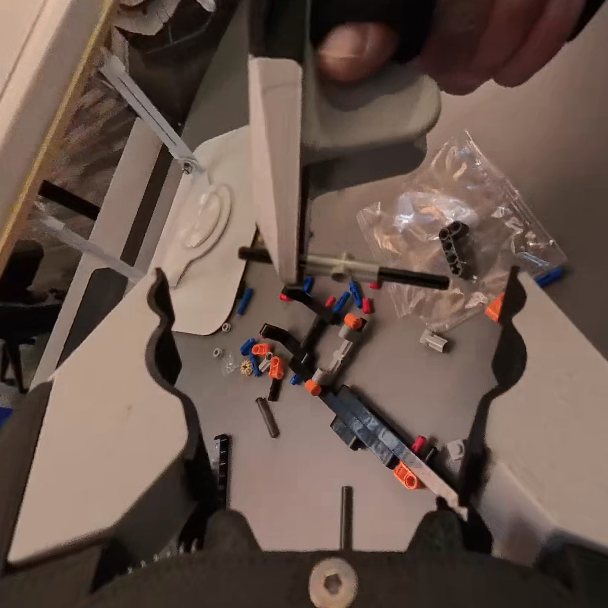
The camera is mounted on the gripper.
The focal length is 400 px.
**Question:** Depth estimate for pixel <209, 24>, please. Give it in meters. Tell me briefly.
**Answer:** The range from the camera to pixel <209, 24> is 0.554 m.

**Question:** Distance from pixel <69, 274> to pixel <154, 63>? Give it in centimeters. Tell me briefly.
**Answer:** Pixel <154, 63> and pixel <69, 274> sit about 264.0 cm from each other.

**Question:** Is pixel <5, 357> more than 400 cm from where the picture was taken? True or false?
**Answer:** false

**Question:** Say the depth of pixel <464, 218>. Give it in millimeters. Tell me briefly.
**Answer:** Measured from the camera, pixel <464, 218> is 231 mm away.

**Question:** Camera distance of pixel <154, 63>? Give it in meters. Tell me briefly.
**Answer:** Pixel <154, 63> appears at a camera distance of 0.519 m.

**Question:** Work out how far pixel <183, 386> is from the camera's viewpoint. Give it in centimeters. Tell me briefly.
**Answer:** Seen from the camera, pixel <183, 386> lies at a depth of 36.1 cm.

